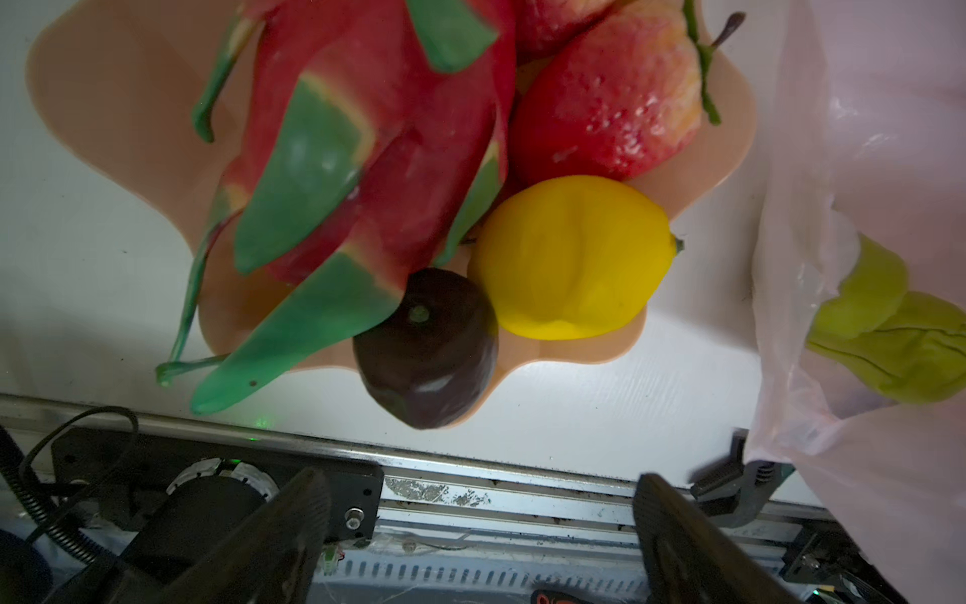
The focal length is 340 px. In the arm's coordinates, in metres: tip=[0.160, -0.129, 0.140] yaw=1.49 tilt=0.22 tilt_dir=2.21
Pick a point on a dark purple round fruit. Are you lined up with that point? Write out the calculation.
Dark purple round fruit: at (427, 353)
Where the gripper would land: (465, 404)
Offset right in the picture ~ -0.013 m
Offset up in the picture ~ 0.023 m
Picture right, in the arm's axes = (cos(yaw), sin(yaw)) = (cos(1.49), sin(1.49)) = (0.081, 0.997)
Picture up, in the arm's axes = (-sin(yaw), cos(yaw)) = (-0.997, 0.081)
Move = offset right * picture right + offset up * picture up = -0.013 * (0.081, 0.997) + 0.023 * (-0.997, 0.081) = (-0.024, -0.011) m
New position = tip + move = (0.160, -0.129) + (-0.024, -0.011) = (0.136, -0.140) m
Distance to move = sqrt((-0.024)**2 + (-0.011)**2) = 0.026 m
Lined up (within 0.02 m)? 0.026 >= 0.02, so no
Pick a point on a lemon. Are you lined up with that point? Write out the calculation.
Lemon: at (575, 252)
Where the gripper would land: (465, 404)
Offset right in the picture ~ 0.042 m
Offset up in the picture ~ 0.054 m
Picture right, in the arm's axes = (cos(yaw), sin(yaw)) = (cos(1.49), sin(1.49)) = (0.081, 0.997)
Picture up, in the arm's axes = (-sin(yaw), cos(yaw)) = (-0.997, 0.081)
Move = offset right * picture right + offset up * picture up = 0.042 * (0.081, 0.997) + 0.054 * (-0.997, 0.081) = (-0.050, 0.046) m
New position = tip + move = (0.160, -0.129) + (-0.050, 0.046) = (0.110, -0.083) m
Distance to move = sqrt((-0.050)**2 + 0.046**2) = 0.068 m
Lined up (within 0.02 m)? 0.068 >= 0.02, so no
